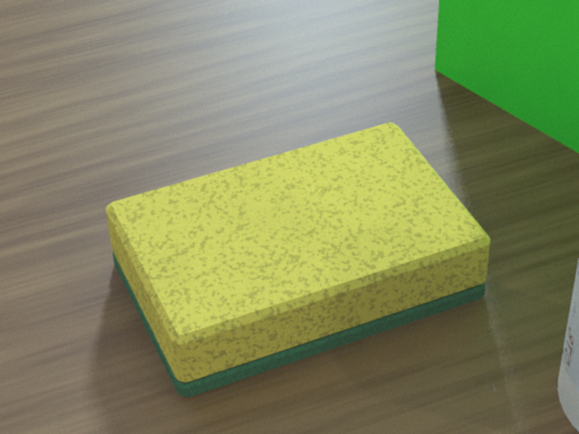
Of the two, the surface at (468, 184) and the sponge located at (294, 256), the farther is the surface at (468, 184).
The surface at (385, 307) is at a depth of 41.7cm.
The distance from the camera to the surface at (193, 391) is 40.4cm.
The surface at (275, 323) sits 40.0cm from the camera.
In camera coordinates, the surface at (289, 204) has a depth of 43.2cm.
From the viewpoint of this photo, the surface at (514, 2) is 48.1cm away.
From where the picture was taken, the surface at (566, 344) is about 39.0cm away.
